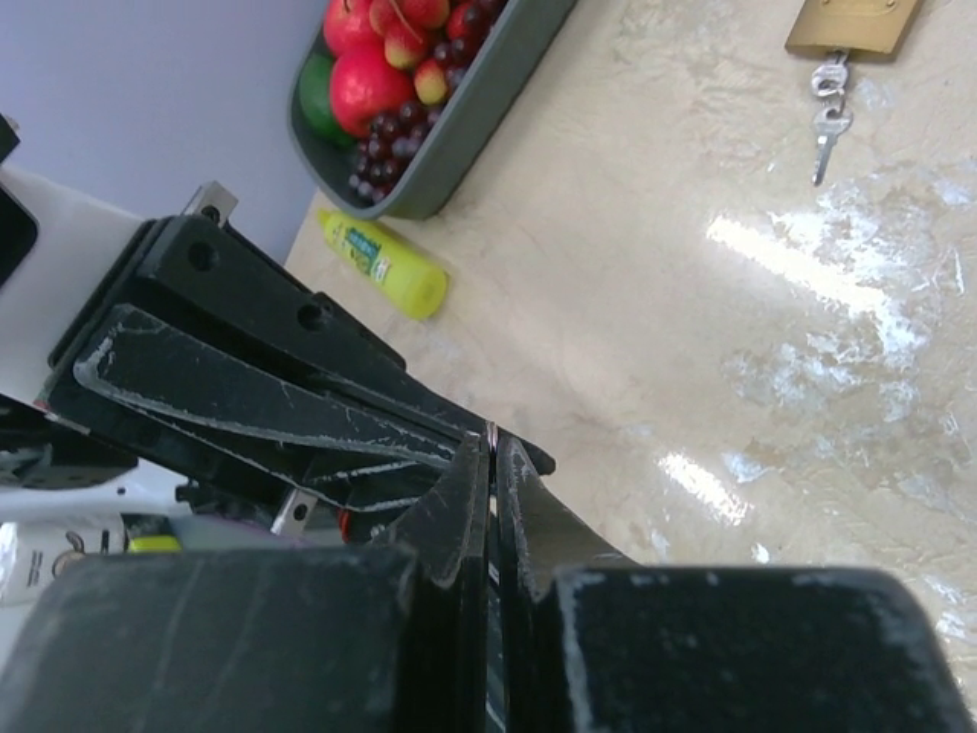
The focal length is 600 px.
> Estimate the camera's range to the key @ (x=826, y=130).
~329mm
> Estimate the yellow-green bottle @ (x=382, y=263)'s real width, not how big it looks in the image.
~46mm
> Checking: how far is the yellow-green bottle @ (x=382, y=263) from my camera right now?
~517mm
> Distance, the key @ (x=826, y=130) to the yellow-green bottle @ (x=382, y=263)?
~341mm
